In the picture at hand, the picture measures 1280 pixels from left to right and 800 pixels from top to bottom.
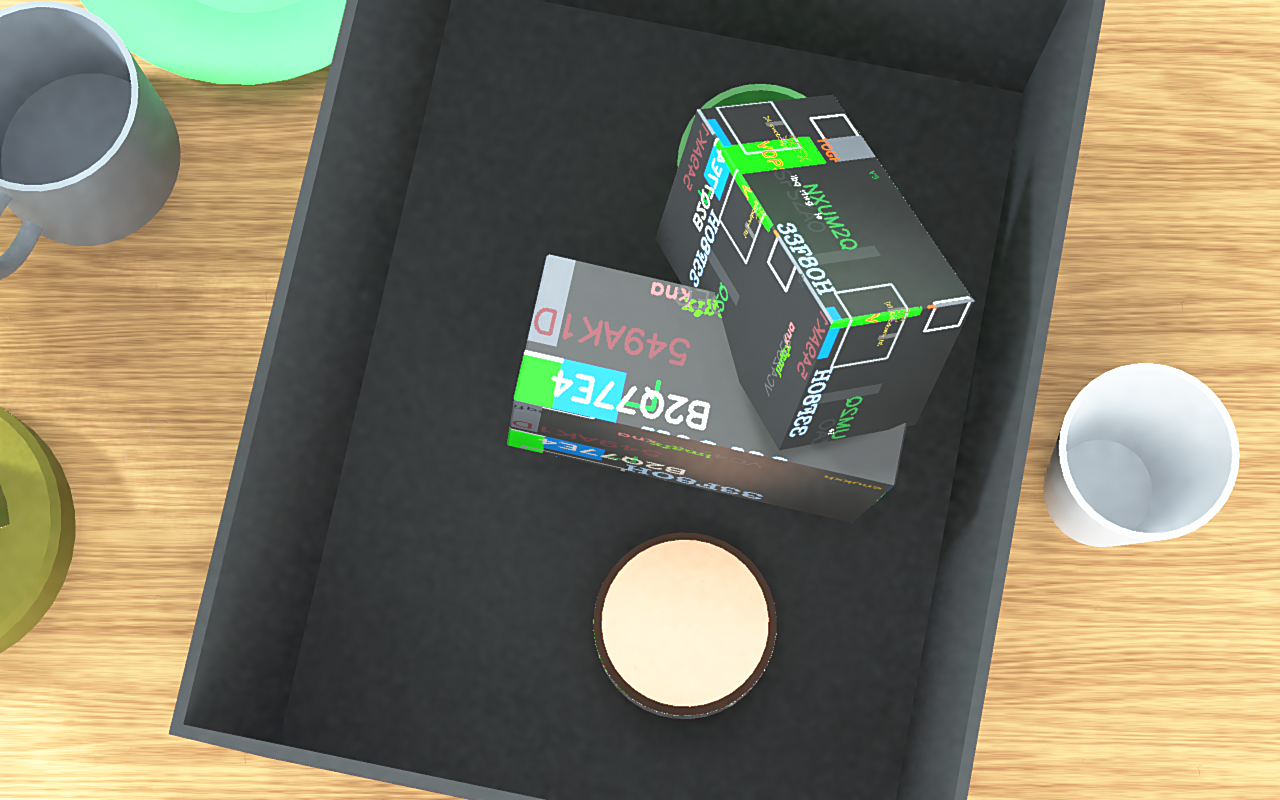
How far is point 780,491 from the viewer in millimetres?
998

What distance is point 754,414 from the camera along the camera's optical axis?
0.939 m

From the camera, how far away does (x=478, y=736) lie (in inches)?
42.02

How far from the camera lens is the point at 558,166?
1122mm

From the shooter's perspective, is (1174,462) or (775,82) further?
(775,82)

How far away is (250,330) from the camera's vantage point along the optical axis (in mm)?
1110

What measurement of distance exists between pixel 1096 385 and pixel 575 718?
29.0 centimetres

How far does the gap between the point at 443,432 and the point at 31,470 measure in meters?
0.195

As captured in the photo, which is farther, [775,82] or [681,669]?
[775,82]

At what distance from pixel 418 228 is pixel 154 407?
156 millimetres

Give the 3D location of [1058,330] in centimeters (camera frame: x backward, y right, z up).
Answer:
(-110.7, 20.5, 3.4)

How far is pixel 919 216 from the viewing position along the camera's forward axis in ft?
3.661

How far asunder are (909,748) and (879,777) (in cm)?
2.7

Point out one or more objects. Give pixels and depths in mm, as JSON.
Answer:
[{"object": "can", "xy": [684, 625], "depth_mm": 1042}]

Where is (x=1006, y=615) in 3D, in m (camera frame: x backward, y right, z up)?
(-1.080, 0.175, -0.103)

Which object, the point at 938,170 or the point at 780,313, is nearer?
the point at 780,313

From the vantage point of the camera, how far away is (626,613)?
1043 millimetres

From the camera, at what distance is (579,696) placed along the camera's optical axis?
3.513 ft
